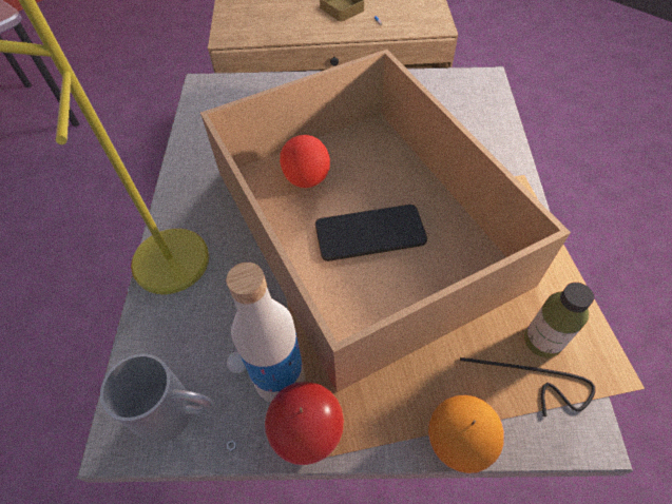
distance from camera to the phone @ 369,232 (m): 0.692
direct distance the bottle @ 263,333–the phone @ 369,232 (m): 0.294
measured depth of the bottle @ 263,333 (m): 0.440
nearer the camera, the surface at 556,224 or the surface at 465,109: surface at 556,224
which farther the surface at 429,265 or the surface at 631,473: surface at 631,473
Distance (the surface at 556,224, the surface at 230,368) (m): 0.412
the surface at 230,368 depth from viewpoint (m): 0.579
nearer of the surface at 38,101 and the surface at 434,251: surface at 434,251
